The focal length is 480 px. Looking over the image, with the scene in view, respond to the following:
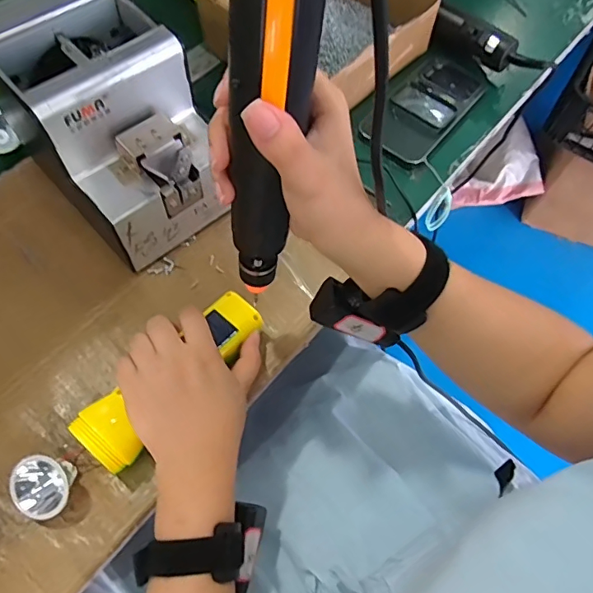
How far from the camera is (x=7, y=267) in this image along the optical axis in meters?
0.451

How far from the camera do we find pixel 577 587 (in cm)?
17.8

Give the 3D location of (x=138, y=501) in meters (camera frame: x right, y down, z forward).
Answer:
(-0.119, 0.155, 0.360)

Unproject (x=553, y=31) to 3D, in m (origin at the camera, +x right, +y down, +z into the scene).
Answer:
(0.335, -0.343, 0.642)

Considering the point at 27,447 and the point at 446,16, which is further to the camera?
the point at 446,16

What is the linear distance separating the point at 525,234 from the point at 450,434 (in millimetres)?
1117

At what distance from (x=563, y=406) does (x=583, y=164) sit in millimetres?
1046

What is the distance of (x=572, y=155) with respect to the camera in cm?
115.8

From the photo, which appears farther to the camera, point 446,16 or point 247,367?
point 446,16

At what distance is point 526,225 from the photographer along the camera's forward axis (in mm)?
1384

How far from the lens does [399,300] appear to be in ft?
1.035

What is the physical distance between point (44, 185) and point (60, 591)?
357mm

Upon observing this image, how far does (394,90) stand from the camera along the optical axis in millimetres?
557

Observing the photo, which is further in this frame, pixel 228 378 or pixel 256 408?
pixel 256 408

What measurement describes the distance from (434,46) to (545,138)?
729mm

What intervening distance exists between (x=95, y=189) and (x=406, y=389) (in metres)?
0.355

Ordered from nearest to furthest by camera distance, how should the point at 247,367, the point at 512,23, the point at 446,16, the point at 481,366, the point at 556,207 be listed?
the point at 481,366, the point at 247,367, the point at 446,16, the point at 512,23, the point at 556,207

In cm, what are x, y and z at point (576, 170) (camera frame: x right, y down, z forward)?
(68.1, -30.5, 117.7)

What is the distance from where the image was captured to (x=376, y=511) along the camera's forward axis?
41.3cm

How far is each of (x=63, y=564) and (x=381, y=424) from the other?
30.6cm

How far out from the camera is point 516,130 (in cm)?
124.6

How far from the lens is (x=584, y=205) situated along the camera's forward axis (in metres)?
1.242

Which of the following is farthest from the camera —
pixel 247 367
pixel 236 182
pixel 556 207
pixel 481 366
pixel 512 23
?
pixel 556 207
